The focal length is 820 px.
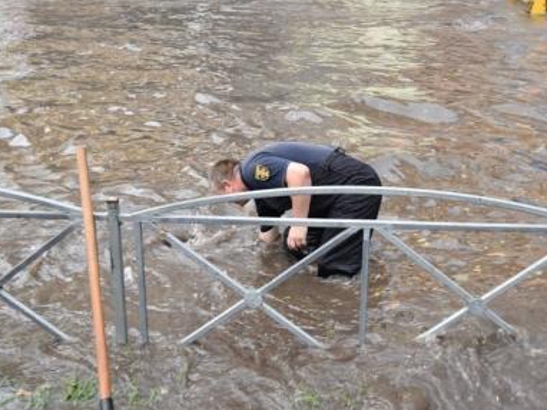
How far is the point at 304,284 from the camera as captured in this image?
511 centimetres

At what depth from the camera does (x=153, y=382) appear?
3918 mm

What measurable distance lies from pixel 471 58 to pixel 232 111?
4471 mm

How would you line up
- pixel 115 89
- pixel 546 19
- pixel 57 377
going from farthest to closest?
pixel 546 19 > pixel 115 89 > pixel 57 377

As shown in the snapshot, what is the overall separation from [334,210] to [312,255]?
1.32 metres

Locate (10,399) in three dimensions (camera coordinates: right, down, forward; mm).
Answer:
(-1198, 884, 3768)

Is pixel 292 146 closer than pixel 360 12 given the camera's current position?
Yes

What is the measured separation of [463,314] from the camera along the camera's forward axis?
3.93 m

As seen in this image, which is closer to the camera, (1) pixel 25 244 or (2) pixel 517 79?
(1) pixel 25 244

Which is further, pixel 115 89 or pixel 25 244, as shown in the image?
pixel 115 89

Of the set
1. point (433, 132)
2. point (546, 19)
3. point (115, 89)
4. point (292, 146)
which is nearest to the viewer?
point (292, 146)

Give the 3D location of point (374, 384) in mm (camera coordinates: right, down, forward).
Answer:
(475, 845, 3870)

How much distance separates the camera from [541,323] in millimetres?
4375

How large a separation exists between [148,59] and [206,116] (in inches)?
127

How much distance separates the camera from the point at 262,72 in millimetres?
11054

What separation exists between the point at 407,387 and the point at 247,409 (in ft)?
2.48

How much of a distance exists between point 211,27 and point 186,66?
135 inches

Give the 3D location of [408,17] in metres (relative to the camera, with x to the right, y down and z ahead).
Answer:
(2.61, -3.61, 15.81)

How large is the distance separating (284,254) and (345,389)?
1.79 meters

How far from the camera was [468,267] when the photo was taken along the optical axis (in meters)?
5.31

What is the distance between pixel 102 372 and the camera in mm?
3349

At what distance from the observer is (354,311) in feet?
15.6

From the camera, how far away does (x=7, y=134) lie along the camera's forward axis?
8193 millimetres
